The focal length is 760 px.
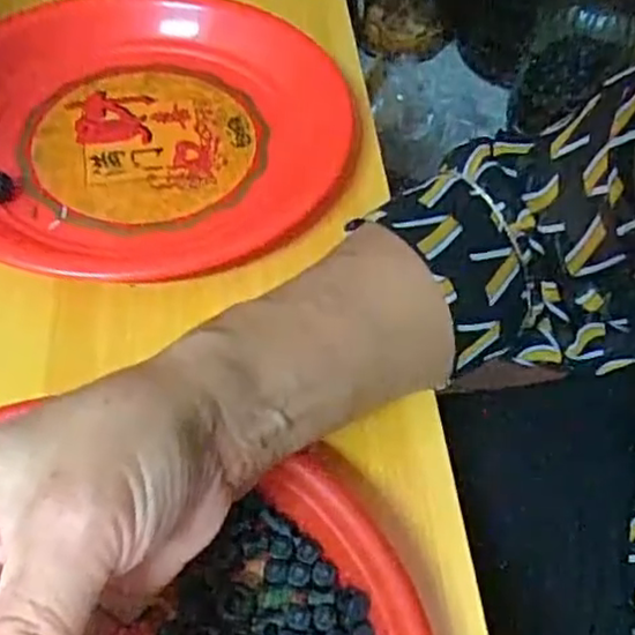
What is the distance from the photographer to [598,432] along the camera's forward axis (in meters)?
0.39

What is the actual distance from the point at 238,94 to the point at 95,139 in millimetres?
91

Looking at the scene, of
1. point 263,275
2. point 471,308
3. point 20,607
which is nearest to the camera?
point 20,607

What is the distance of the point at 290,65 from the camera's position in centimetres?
44.9

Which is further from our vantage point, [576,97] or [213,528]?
[576,97]

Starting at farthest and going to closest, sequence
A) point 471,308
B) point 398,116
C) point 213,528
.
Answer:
1. point 398,116
2. point 471,308
3. point 213,528

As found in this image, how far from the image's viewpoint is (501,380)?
38.2cm

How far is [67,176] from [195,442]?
0.24 metres

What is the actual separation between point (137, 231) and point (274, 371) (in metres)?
0.17

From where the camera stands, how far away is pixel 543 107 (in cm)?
109.8

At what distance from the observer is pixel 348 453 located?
0.33 metres

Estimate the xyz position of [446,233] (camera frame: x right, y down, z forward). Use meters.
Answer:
(0.053, -0.034, 0.311)

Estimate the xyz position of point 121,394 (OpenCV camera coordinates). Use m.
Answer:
(-0.053, 0.021, 0.206)

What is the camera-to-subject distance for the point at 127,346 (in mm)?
369

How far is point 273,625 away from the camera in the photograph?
270 millimetres

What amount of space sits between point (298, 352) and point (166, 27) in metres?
0.30

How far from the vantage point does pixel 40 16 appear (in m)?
0.46

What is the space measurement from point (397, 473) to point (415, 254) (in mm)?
93

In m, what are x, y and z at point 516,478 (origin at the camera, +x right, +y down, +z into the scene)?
(0.104, 0.084, 0.398)

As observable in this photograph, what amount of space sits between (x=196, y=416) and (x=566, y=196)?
0.18m

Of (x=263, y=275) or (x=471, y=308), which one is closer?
(x=471, y=308)

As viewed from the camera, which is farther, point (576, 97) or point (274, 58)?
point (576, 97)

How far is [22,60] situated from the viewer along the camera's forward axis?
1.459 feet
